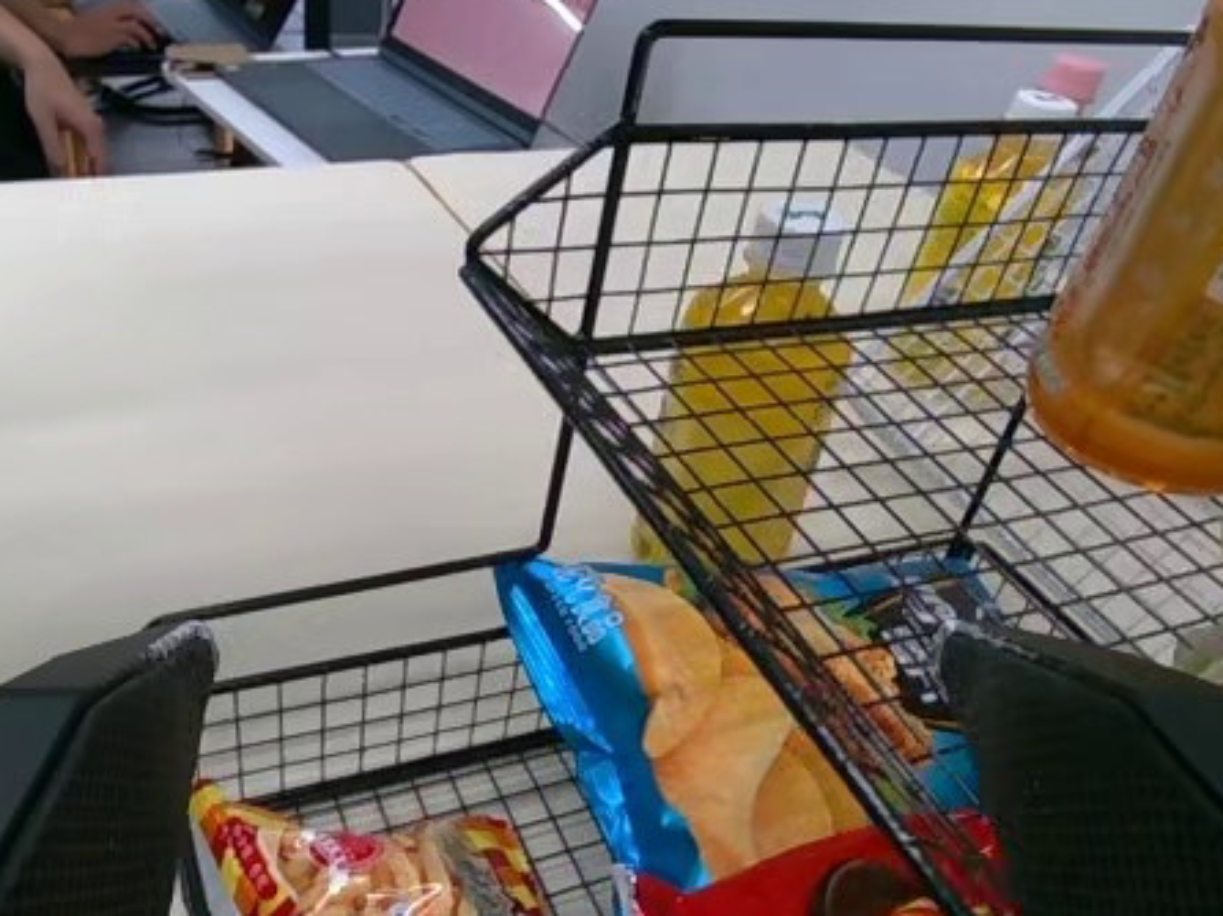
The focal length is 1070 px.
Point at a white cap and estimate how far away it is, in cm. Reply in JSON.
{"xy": [799, 242], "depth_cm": 34.2}
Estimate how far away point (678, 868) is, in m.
0.26
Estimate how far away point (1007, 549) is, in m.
0.46
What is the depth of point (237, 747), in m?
0.31
